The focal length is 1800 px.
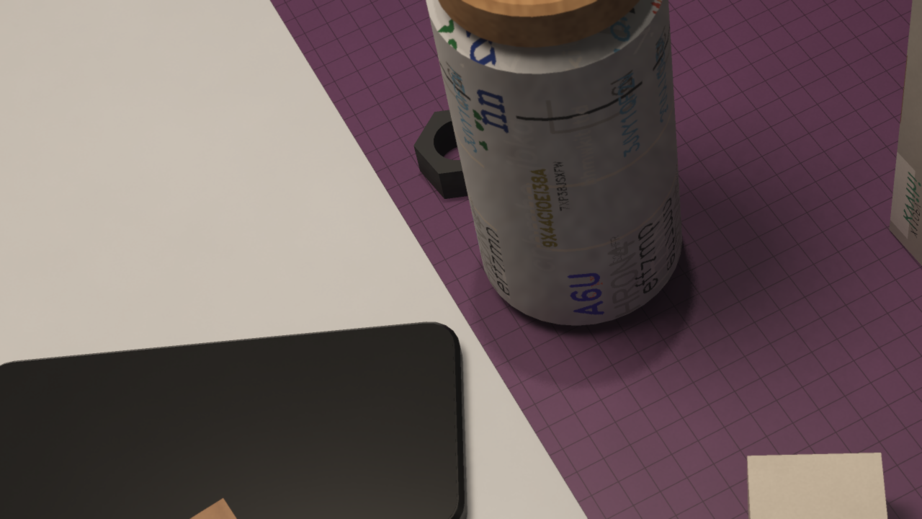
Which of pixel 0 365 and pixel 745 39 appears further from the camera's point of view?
pixel 745 39

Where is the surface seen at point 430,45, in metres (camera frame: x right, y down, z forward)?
(-0.011, -0.073, 0.618)

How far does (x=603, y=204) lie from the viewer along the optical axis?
491 millimetres

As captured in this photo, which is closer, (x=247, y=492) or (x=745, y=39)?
(x=247, y=492)

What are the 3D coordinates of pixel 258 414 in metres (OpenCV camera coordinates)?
(-0.060, 0.046, 0.533)

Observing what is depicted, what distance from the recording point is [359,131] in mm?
601

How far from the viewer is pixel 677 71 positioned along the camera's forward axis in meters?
0.597

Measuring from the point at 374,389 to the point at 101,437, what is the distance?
0.271 ft

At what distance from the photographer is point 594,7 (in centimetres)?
43.4

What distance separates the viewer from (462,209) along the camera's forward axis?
576 mm

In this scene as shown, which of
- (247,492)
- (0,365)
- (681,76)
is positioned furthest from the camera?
(681,76)

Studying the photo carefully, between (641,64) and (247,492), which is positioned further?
(247,492)

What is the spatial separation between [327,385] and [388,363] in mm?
19

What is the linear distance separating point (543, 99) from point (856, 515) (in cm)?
13.6

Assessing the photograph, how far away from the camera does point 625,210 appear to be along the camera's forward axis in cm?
49.8

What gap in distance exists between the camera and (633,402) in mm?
527

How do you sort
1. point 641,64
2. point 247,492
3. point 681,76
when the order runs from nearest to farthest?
point 641,64 → point 247,492 → point 681,76

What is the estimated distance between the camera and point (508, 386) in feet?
1.757

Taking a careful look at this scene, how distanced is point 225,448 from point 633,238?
13.4 centimetres

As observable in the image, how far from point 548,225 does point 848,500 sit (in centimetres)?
10.9

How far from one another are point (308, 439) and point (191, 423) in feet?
0.120

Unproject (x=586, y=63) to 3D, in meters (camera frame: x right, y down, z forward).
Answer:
(0.031, -0.048, 0.445)

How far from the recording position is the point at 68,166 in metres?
0.610
